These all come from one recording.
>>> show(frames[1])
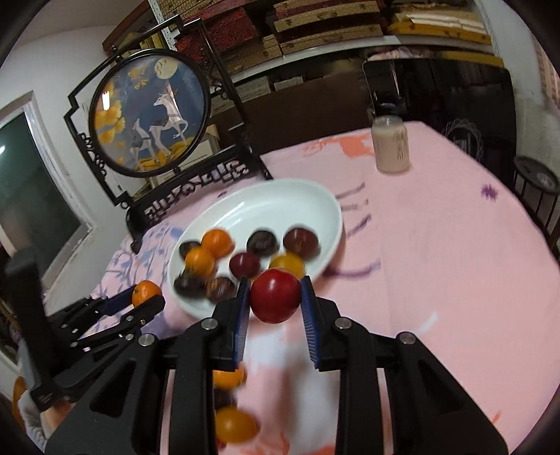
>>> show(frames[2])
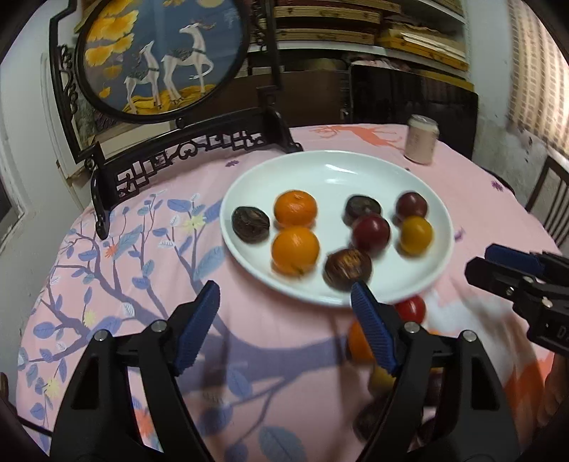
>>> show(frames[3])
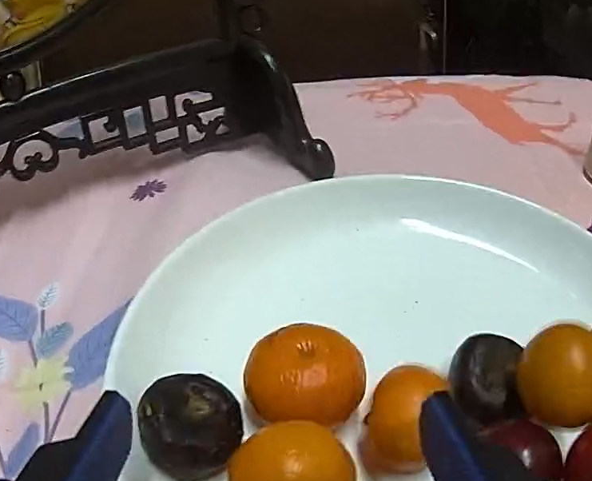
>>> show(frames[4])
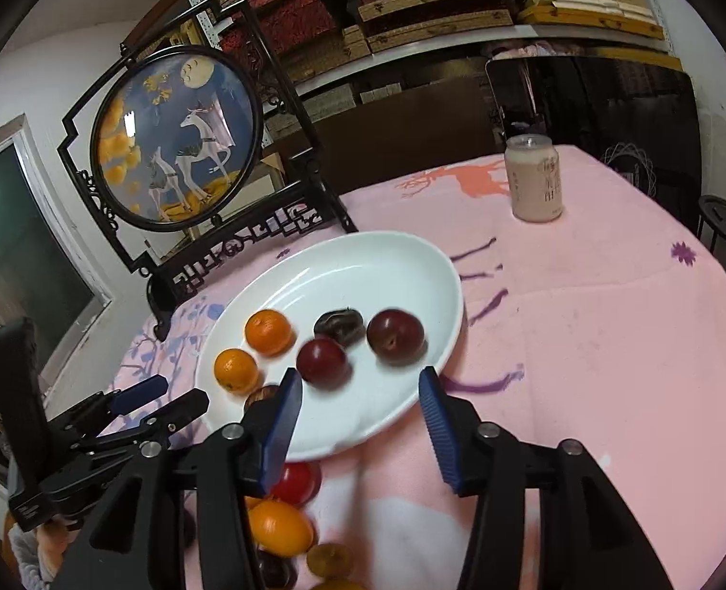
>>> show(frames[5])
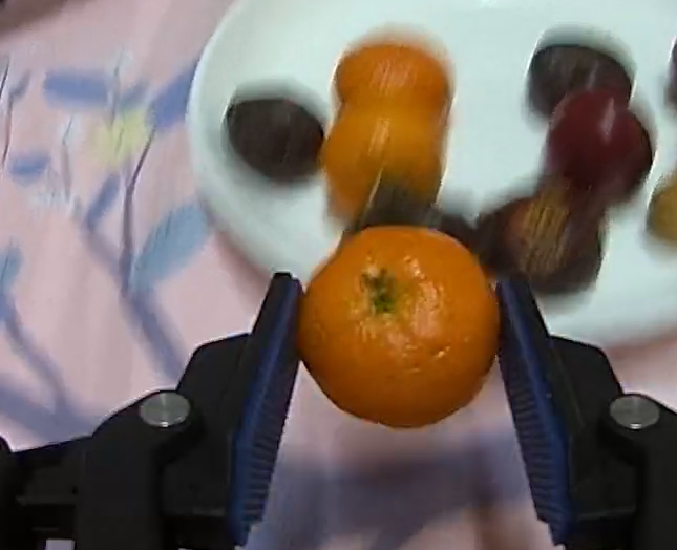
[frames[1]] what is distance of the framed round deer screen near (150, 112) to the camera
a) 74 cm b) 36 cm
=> b
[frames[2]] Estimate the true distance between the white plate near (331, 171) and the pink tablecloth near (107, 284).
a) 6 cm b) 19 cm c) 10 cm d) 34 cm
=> d
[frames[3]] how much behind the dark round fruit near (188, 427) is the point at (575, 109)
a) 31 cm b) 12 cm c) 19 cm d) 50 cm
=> a
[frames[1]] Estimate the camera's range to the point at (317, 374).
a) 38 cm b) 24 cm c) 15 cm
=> c
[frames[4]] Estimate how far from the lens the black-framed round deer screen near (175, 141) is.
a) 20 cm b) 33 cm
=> b
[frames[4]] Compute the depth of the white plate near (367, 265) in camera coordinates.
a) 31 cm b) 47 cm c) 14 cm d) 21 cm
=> a
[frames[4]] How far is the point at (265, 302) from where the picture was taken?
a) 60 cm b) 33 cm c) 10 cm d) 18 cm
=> b
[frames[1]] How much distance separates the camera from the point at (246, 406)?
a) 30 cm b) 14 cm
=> b
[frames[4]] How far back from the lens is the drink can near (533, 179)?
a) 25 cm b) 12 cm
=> a
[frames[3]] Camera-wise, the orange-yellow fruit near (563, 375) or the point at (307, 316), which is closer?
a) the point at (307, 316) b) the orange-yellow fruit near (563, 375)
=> b
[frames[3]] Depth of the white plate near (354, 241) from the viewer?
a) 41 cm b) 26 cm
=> b
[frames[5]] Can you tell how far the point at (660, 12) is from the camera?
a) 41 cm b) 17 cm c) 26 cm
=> c
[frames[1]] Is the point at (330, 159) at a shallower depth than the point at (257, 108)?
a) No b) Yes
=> b
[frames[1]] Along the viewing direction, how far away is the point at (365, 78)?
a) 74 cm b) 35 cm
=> a
